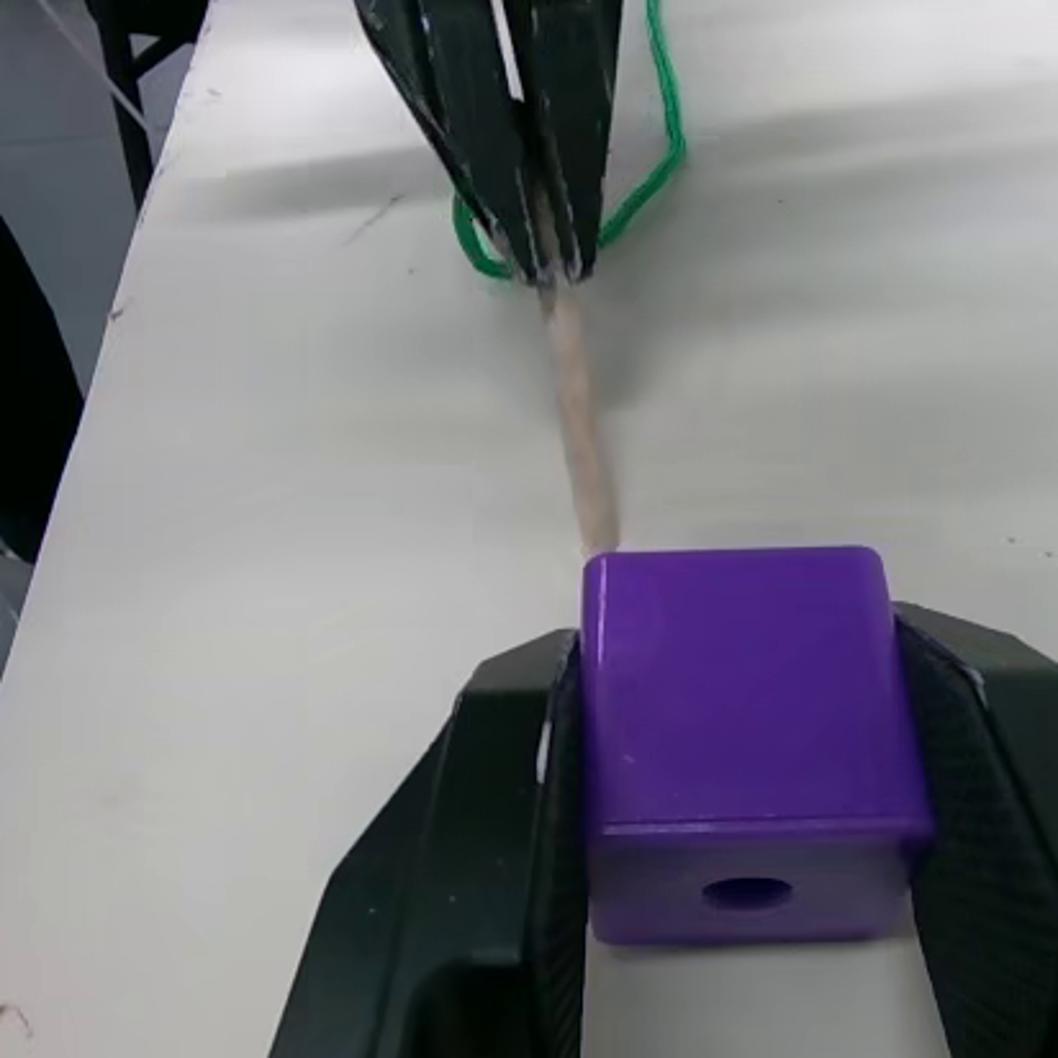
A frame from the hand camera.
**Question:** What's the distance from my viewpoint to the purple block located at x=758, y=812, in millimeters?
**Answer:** roughly 77 millimeters

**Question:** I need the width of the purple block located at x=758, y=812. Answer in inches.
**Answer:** roughly 1.0 inches

